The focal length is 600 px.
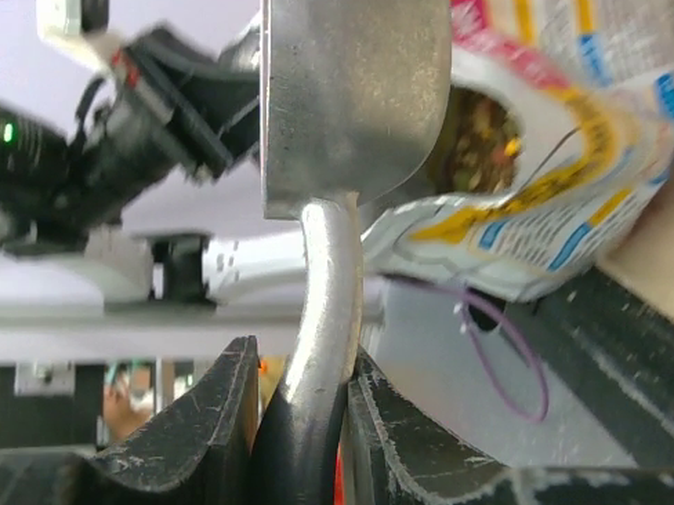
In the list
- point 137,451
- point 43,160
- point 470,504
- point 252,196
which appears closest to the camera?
point 470,504

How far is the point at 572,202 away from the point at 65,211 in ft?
1.099

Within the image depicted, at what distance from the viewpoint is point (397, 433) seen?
87mm

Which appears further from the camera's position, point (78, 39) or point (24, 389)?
point (24, 389)

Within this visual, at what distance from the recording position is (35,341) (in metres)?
0.944

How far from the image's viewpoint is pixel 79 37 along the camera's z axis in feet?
1.158

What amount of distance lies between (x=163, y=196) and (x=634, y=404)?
0.618 metres

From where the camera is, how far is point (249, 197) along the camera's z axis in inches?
33.68

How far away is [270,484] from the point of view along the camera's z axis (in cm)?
10.6

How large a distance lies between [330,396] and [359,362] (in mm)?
13

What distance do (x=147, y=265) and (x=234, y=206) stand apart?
0.789 feet

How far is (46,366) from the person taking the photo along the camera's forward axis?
1257mm

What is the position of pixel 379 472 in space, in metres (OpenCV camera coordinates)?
(0.005, 0.028, 0.075)

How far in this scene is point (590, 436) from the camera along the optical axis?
514 mm

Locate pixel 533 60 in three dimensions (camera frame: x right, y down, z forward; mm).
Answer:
(99, -97, 312)

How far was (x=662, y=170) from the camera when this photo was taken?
359mm

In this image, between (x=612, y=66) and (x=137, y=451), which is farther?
(x=612, y=66)

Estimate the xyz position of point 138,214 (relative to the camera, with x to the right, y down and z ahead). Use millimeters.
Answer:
(-276, -52, 821)

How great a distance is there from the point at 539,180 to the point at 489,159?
0.041 metres

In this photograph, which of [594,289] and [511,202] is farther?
[594,289]

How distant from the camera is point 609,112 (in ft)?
1.109

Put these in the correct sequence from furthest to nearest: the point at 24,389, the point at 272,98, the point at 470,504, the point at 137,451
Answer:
the point at 24,389
the point at 272,98
the point at 137,451
the point at 470,504

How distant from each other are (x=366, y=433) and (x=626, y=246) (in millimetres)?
465
